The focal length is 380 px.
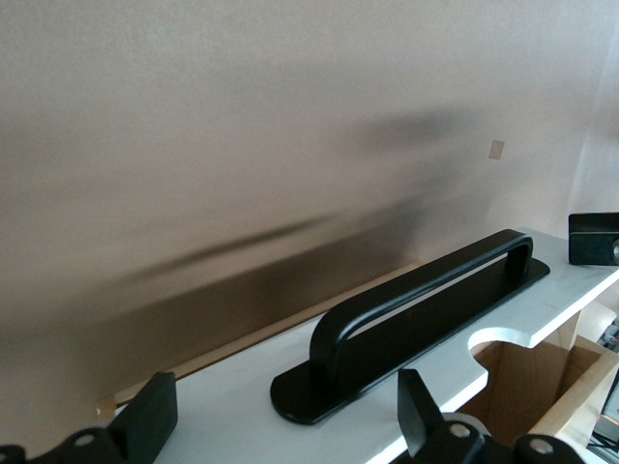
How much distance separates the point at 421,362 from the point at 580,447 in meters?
0.257

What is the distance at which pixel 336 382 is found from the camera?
0.162 metres

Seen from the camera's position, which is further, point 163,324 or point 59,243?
point 163,324

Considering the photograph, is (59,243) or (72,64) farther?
(59,243)

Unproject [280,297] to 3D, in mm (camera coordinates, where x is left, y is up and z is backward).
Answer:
(30, -56, -344)

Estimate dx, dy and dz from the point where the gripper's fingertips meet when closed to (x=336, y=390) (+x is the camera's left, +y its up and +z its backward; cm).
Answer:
(-2.0, -0.3, 0.5)

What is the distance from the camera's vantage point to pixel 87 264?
238 millimetres

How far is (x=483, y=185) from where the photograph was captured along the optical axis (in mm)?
491

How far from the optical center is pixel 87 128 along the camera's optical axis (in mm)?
215

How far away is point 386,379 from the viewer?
170mm

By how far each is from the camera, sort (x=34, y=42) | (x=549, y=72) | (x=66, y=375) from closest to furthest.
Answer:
(x=34, y=42), (x=66, y=375), (x=549, y=72)

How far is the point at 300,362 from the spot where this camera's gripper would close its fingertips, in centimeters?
1.8

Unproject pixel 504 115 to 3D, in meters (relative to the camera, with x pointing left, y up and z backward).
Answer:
(-0.241, 0.151, -0.467)

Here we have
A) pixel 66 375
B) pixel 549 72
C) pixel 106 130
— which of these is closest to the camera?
pixel 106 130

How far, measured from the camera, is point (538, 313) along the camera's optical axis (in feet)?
0.695

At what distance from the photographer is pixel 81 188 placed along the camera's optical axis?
223 mm

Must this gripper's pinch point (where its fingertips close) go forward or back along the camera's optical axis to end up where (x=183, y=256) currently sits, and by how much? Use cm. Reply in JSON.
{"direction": "forward", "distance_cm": 11.0}

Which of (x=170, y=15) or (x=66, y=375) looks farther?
(x=66, y=375)

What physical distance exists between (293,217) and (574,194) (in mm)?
635

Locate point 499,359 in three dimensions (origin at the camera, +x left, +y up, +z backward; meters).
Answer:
(-0.185, -0.122, -0.369)

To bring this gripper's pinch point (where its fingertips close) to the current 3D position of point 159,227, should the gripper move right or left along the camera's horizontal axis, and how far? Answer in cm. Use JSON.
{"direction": "left", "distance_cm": 9.5}

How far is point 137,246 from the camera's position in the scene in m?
0.253

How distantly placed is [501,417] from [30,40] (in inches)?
18.91

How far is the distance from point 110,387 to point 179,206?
14.4cm

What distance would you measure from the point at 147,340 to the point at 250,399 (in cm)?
15.2

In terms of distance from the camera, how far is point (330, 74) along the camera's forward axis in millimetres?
299

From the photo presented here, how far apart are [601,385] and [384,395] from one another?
22.5 cm
